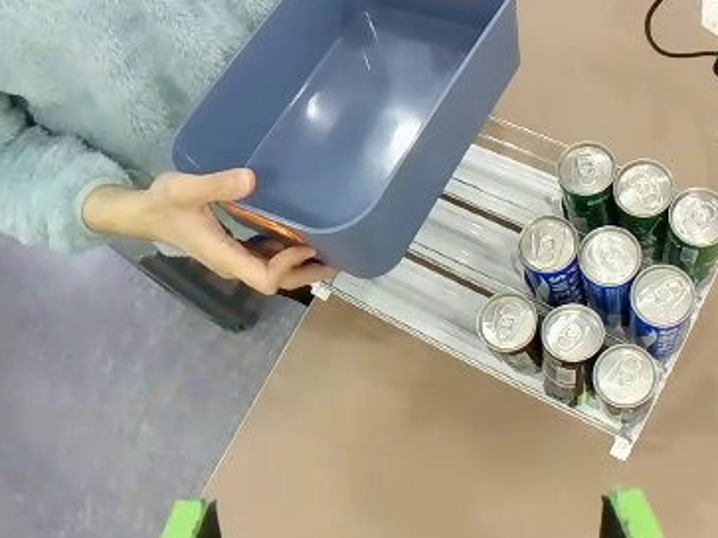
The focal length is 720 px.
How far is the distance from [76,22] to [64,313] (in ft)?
5.782

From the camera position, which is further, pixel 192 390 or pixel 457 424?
pixel 192 390

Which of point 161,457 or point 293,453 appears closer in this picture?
point 293,453

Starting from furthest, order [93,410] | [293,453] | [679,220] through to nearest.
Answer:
[93,410]
[293,453]
[679,220]

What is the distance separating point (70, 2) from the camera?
0.521 meters

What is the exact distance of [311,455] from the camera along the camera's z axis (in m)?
0.738

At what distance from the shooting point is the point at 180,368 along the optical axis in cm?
189.8

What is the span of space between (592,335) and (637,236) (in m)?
0.104

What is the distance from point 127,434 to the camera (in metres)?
1.890

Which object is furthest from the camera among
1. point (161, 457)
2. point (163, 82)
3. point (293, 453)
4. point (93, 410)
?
point (93, 410)

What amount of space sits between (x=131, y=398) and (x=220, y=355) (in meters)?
0.313

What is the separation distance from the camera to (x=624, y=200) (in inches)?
22.03

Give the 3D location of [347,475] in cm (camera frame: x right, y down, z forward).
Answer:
(-1.4, 21.4, 71.7)

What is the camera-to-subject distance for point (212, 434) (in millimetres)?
1798

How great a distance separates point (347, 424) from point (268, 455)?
9.9 cm

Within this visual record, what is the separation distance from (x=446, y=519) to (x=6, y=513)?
6.014 feet

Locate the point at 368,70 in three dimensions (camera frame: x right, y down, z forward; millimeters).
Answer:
(8, -186, 650)

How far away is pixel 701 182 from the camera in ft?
2.224

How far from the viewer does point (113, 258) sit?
2115 millimetres

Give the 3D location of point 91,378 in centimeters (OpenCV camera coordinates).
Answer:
(-79.7, 32.0, 199.7)

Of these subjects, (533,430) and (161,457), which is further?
(161,457)

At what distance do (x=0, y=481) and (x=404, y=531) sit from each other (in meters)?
1.830

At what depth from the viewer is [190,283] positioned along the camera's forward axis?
162.9 centimetres
